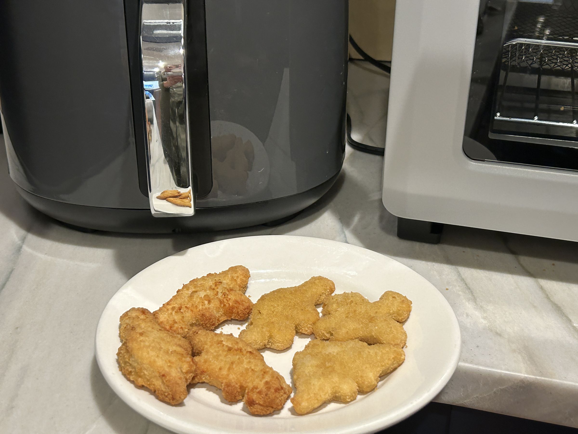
the pale breaded nugget at (339, 371) grip opening	3.9 centimetres
the oven foot range from camera	66.7 centimetres
lens-to-black plastic base of air fryer at (178, 223) distance	64.9 centimetres
the oven foot major axis length	3.5 centimetres
true length of the pale breaded nugget at (339, 371)	7.1 centimetres
the pale breaded nugget at (339, 371) depth value	52.8 centimetres
